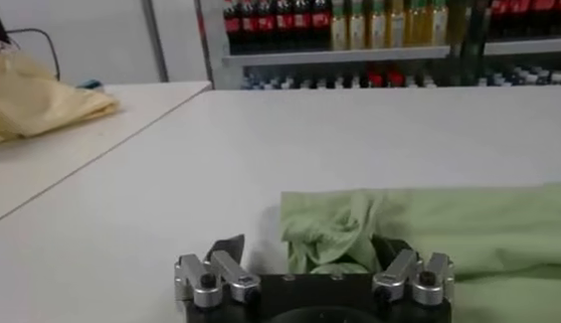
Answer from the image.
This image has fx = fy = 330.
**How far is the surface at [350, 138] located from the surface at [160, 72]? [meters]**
2.084

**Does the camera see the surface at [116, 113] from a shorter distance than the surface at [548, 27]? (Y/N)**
Y

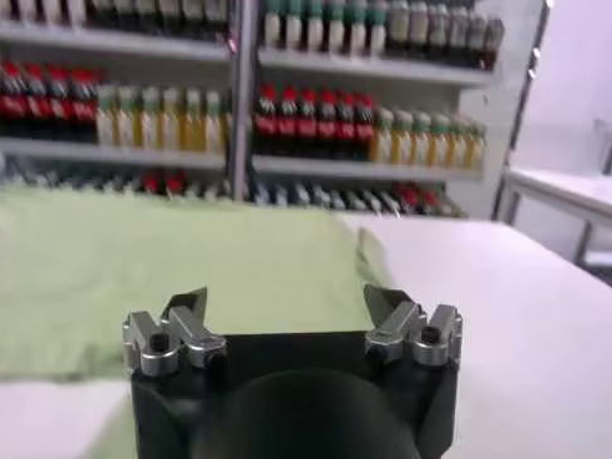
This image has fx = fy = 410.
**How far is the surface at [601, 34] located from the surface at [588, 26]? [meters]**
0.085

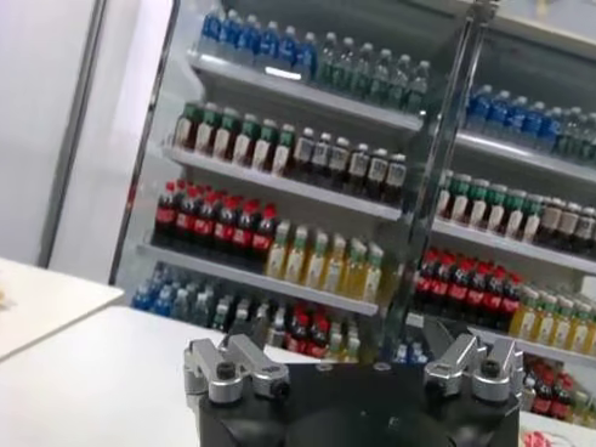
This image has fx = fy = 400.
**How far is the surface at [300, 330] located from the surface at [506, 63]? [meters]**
1.358

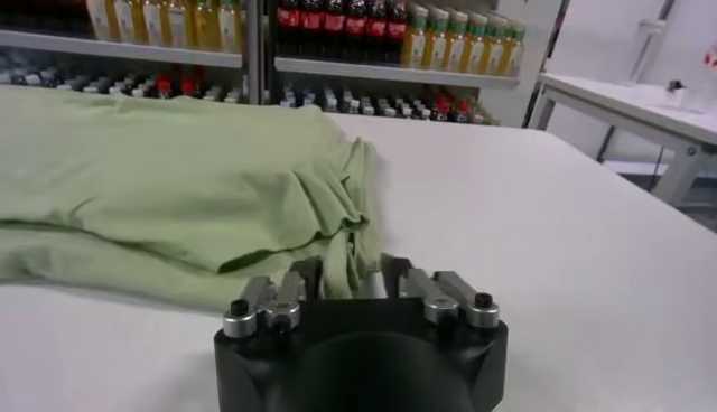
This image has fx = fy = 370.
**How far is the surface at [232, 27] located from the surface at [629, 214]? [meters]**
1.197

